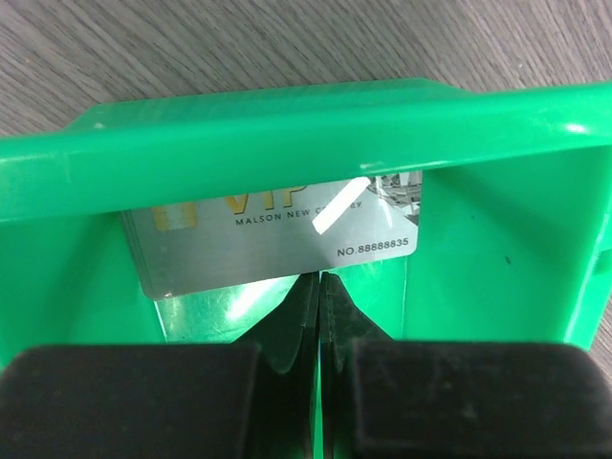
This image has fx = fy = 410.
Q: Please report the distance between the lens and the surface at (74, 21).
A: About 4.3 inches.
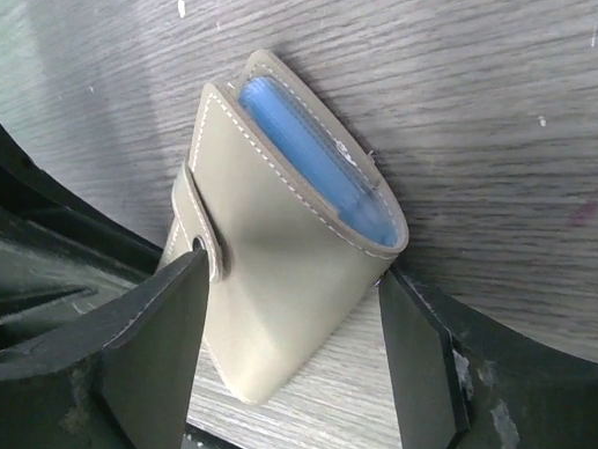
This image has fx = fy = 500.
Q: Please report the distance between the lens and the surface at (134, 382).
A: About 3.5 inches.
